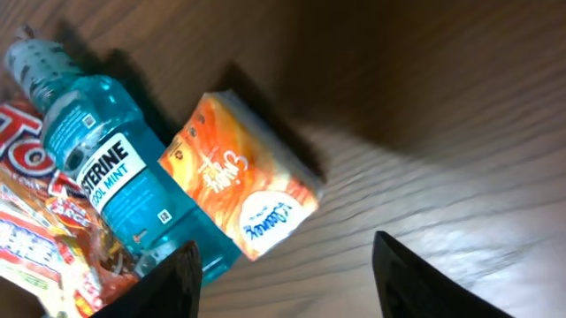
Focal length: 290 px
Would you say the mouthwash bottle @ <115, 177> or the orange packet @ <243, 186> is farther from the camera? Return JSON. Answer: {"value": "mouthwash bottle"}
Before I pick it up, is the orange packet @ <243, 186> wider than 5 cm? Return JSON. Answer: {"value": true}
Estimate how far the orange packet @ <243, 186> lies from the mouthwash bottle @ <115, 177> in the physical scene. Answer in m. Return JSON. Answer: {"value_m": 0.075}
